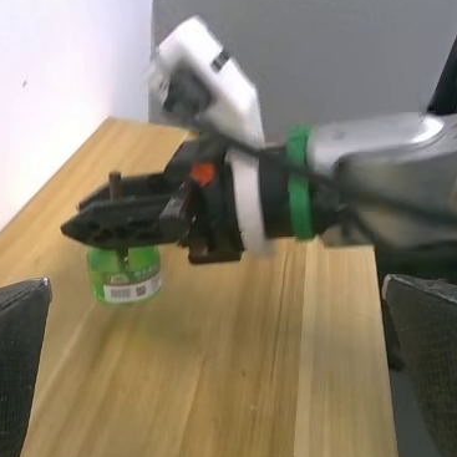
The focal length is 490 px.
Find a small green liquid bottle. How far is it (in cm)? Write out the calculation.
Position in the image: (122, 273)
Opposite edges: (90, 276), (161, 275)
Size in the image = sqrt((161 - 90)^2 + (276 - 275)^2) = 71 px
True size: about 4.0 cm
Distance = focal length * true size / size in the image = 490 * 4.0 / 71 = 27.6 cm
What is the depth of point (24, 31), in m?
0.364
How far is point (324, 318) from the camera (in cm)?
33.3
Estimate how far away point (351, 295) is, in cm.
35.5
